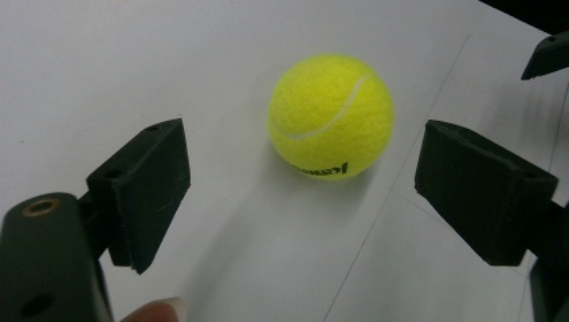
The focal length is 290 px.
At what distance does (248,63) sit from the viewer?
21.2cm

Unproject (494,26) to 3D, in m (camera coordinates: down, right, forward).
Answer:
(-0.132, 0.206, 0.283)

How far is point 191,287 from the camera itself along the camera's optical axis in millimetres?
143

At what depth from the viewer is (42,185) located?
152 mm

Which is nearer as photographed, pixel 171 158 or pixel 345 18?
pixel 171 158

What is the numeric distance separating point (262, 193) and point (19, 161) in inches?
5.21

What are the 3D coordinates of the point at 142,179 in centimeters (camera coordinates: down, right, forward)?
(0.5, -3.6, 7.4)

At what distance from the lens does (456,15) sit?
28.1 cm

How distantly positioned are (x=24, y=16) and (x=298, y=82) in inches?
8.05

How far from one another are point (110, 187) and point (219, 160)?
109 millimetres

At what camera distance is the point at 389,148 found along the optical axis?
0.653ft

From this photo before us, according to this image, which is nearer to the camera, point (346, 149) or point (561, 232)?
point (561, 232)

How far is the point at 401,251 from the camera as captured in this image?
6.62 inches

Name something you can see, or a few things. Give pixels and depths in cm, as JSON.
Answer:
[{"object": "ball", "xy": [330, 116], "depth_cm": 12.9}]

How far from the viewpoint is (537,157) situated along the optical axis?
216 millimetres

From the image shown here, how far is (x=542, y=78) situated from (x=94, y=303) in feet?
1.144

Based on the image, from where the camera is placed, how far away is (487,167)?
0.242 feet

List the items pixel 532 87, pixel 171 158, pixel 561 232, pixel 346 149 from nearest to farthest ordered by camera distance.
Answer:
pixel 561 232, pixel 171 158, pixel 346 149, pixel 532 87
